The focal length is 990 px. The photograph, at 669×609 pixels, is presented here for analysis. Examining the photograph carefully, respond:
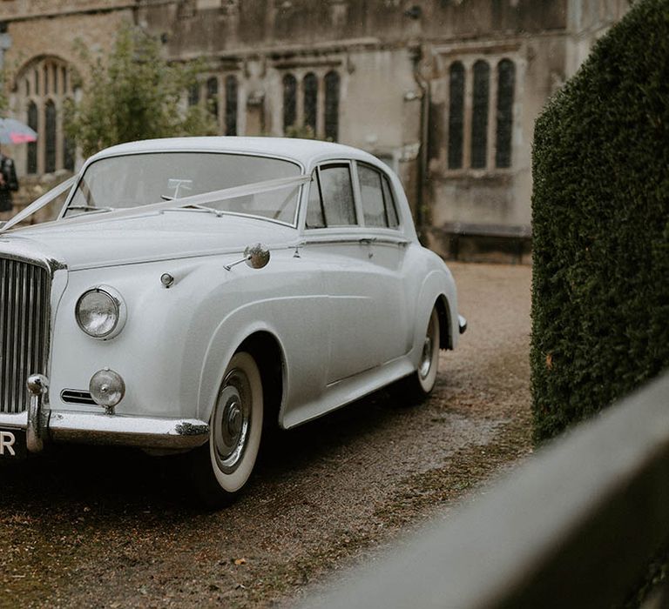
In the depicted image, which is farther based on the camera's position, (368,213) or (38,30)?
(38,30)

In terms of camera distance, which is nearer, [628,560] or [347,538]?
[628,560]

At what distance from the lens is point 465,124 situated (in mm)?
23125

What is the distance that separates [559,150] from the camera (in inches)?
153

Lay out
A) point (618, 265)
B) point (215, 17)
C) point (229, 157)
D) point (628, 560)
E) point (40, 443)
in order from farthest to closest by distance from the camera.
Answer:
point (215, 17) > point (229, 157) > point (40, 443) > point (618, 265) > point (628, 560)

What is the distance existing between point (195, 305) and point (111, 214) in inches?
53.3

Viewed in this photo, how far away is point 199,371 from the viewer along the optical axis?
4195 mm

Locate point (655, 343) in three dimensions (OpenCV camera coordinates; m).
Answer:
(1.07, 0.13, 3.30)

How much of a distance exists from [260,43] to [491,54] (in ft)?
19.5

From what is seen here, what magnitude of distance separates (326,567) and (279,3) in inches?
883

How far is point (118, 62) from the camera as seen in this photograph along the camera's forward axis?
59.3 ft

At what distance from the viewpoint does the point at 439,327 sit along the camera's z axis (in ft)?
24.8

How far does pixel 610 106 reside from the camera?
353 centimetres

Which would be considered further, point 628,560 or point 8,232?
point 8,232

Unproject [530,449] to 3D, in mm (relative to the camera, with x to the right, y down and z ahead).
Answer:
(1156, 857, 5859)

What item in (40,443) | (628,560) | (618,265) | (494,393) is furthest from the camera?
(494,393)

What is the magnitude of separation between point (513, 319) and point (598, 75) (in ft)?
30.1

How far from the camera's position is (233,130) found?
85.0 feet

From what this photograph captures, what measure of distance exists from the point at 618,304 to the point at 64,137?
1020 inches

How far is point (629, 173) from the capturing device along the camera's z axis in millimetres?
3428

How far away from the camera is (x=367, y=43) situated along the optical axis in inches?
930

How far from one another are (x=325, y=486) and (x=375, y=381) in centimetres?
121

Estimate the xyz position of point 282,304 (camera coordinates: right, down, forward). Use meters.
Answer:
(-0.25, 0.00, 4.82)
